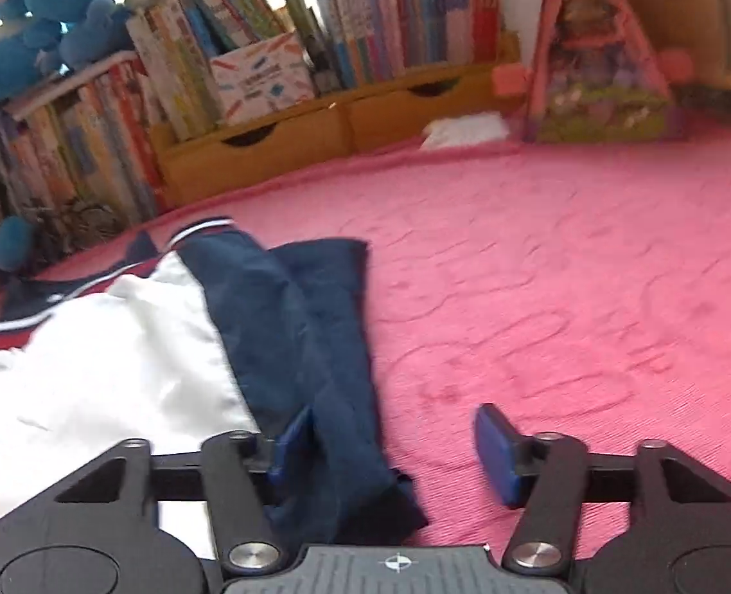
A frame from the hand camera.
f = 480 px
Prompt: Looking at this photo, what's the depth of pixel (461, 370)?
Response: 20.7 cm

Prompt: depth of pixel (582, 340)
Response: 20.1 cm

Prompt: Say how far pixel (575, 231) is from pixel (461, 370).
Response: 14.7 cm

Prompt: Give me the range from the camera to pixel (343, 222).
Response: 40.7 cm

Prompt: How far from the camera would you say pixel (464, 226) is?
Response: 33.9 cm

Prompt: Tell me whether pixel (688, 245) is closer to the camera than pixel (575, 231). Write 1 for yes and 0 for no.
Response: 1

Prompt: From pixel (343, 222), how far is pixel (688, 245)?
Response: 27.1 cm

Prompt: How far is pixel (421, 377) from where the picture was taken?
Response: 21.0 cm

